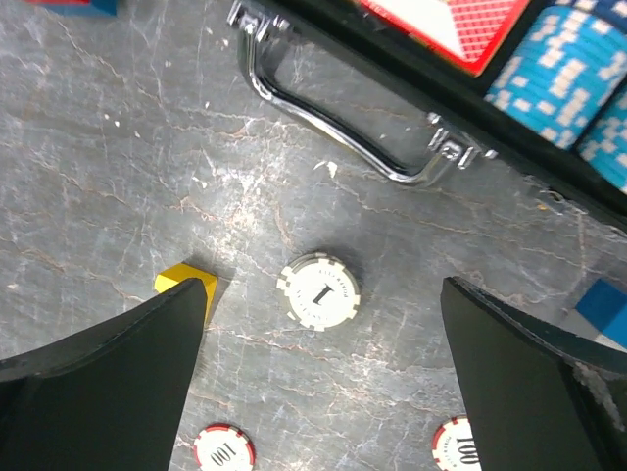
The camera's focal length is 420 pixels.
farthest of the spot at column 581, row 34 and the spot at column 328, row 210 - The spot at column 328, row 210
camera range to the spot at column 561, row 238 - 204 millimetres
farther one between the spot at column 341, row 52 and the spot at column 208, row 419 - The spot at column 208, row 419
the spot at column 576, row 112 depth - 153 millimetres
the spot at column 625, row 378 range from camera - 59 millimetres
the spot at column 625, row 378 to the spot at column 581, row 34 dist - 137 millimetres
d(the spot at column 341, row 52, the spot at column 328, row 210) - 79 millimetres
